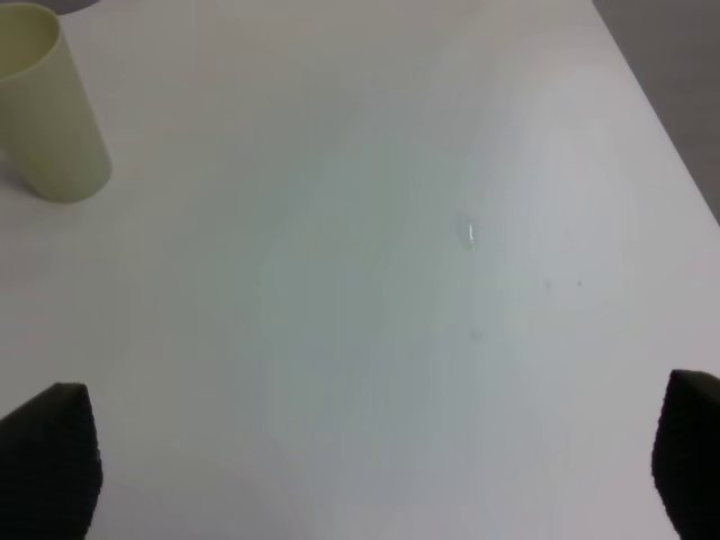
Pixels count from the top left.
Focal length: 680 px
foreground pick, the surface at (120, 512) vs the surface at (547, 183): The surface at (120, 512)
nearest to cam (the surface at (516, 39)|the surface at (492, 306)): The surface at (492, 306)
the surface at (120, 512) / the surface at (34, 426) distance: 31 cm
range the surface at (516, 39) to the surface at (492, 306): 31 cm
